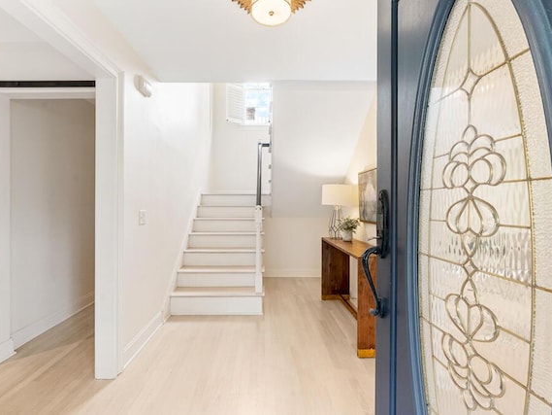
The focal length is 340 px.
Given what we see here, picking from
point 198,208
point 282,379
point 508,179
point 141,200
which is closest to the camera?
point 508,179

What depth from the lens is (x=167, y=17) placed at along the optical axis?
2.13m

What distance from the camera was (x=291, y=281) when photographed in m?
5.20

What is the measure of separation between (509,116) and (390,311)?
52cm

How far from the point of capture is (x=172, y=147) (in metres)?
3.66

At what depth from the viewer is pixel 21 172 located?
111 inches

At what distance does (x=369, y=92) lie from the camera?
3800 millimetres

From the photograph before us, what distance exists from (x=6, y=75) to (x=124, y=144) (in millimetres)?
1042

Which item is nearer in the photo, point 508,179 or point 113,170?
point 508,179

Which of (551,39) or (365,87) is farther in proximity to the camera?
(365,87)

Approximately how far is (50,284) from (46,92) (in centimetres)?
177

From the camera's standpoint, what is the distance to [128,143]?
96.0 inches

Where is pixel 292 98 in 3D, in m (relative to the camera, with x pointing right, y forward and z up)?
(0.19, 3.94, 1.26)

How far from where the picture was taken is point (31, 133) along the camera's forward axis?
2912 millimetres

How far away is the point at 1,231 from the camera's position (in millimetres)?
2474

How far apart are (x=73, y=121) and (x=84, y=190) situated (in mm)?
763

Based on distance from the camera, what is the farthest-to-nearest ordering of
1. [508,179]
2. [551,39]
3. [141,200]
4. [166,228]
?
[166,228]
[141,200]
[508,179]
[551,39]

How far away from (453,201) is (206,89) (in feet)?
18.2

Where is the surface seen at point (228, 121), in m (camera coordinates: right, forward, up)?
(-0.88, 6.31, 1.61)

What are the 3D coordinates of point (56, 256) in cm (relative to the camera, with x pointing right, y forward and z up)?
(-214, 329, -47)

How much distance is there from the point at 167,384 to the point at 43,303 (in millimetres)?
1703

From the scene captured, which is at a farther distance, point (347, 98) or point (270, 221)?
point (270, 221)

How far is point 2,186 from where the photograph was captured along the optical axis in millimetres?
2480
